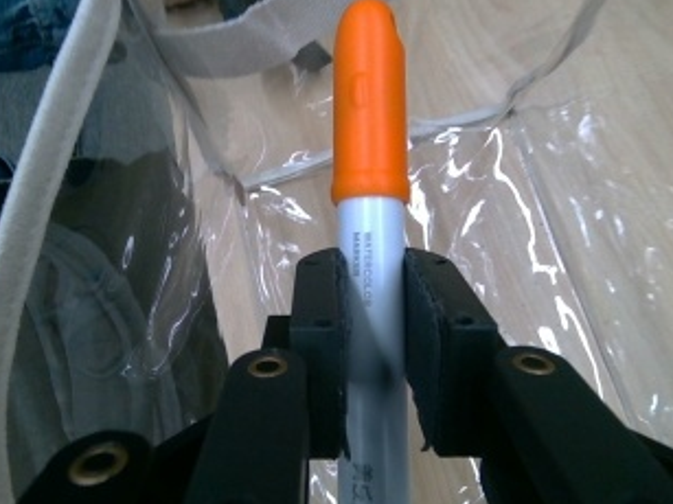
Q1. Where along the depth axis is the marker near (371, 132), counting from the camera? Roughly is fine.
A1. The marker near (371, 132) sits about 0.13 m away.

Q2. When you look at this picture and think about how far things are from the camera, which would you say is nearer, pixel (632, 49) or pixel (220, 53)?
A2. That would be pixel (220, 53).

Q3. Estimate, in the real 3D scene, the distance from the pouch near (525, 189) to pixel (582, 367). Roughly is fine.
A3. Looks like 0.12 m.

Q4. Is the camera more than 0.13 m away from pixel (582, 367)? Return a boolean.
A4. True

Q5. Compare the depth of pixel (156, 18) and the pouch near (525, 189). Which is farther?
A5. I'd go with the pouch near (525, 189).

